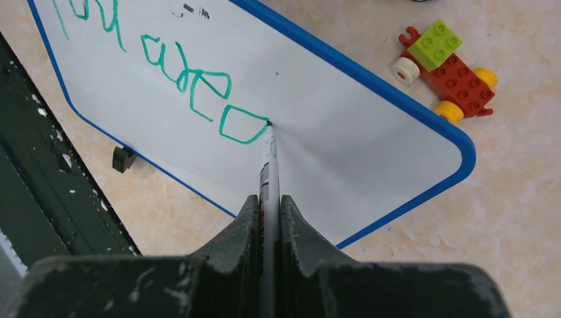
Can you tell how far the brick car @ [446, 69] is from the camera (cm)?
28.2 cm
As seen in the photo, which lies farther from the camera: the marker @ [268, 156] or the spot at pixel [513, 181]?
the spot at pixel [513, 181]
Which one is more distant from the lens: the spot at pixel [247, 179] or the spot at pixel [95, 179]?
the spot at pixel [95, 179]
From this vantage point, how far off is the spot at pixel [536, 221] (cm)?
31.6 cm
Give the depth of the spot at pixel [382, 156] relative to the camera. [cm]
15.9 cm
Along the viewing direction, how far away is the spot at pixel [194, 93] (cm)?
19.2 cm
